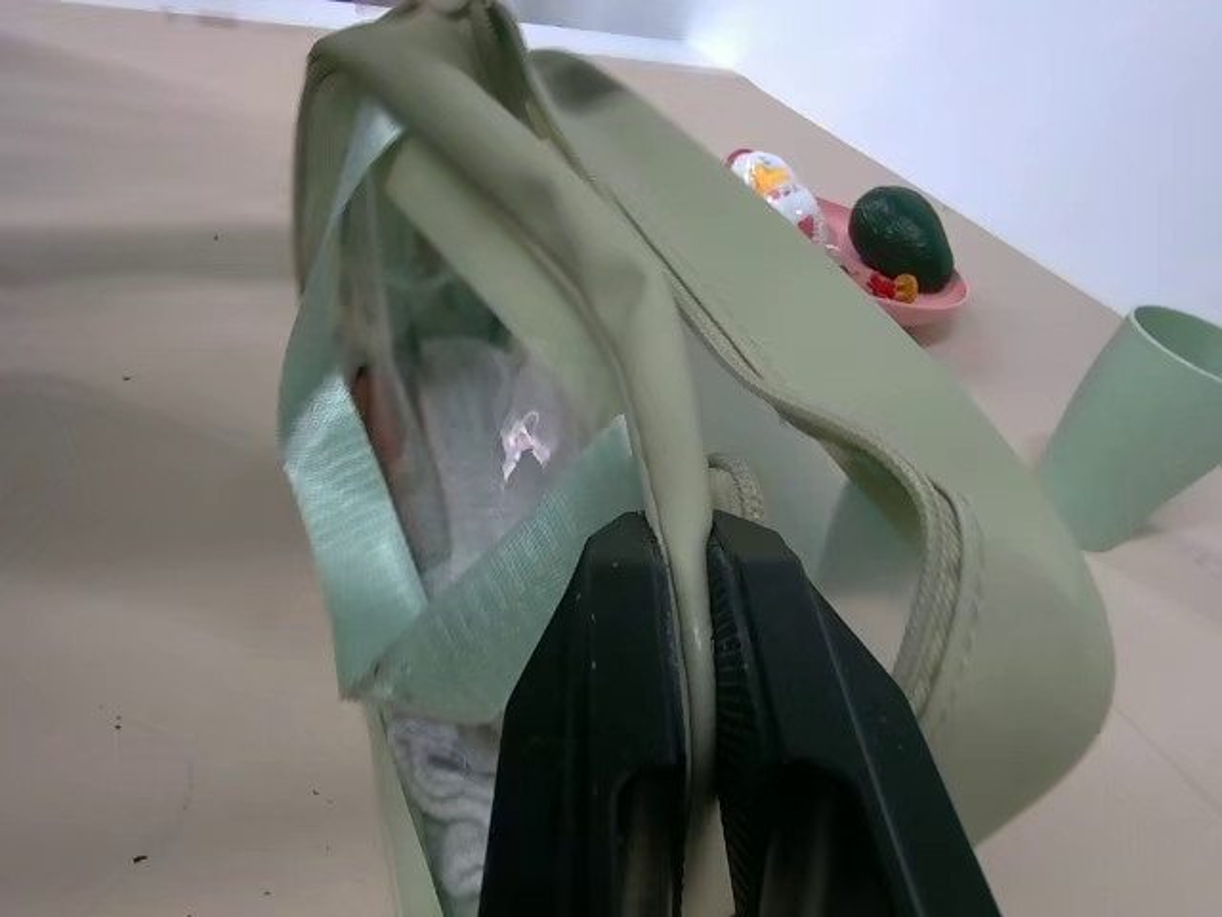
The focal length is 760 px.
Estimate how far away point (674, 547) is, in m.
0.085
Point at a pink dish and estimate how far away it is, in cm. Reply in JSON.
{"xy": [930, 306], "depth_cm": 51.7}
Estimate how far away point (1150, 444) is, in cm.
32.9
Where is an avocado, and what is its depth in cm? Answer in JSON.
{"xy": [898, 234], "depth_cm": 53.3}
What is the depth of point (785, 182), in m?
0.510
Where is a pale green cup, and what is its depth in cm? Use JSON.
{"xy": [1138, 434], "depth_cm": 33.0}
